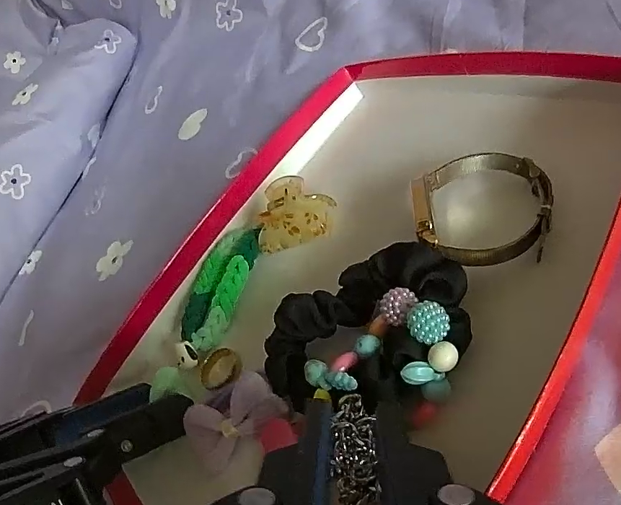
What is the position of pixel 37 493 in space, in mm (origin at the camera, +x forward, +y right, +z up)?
(97, -82, -67)

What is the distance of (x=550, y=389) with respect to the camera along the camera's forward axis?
0.099 metres

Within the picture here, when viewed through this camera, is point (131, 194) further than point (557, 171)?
Yes

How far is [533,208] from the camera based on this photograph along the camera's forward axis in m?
0.167

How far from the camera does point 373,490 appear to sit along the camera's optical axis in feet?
0.413

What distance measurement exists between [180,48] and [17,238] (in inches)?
12.35

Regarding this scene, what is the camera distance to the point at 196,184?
0.341 m

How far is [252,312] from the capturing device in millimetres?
221

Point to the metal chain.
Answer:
(355, 452)

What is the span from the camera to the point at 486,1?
0.272 metres

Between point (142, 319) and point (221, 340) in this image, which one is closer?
point (221, 340)

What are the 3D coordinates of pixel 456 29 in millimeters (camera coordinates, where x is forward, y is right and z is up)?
(278, 101, 163)

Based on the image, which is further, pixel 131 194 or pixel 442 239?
pixel 131 194

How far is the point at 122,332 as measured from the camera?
0.238 meters

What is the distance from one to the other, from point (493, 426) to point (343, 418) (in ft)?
0.162

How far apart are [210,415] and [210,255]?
0.105 meters

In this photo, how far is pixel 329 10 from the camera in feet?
1.177

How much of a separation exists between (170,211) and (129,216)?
69 mm
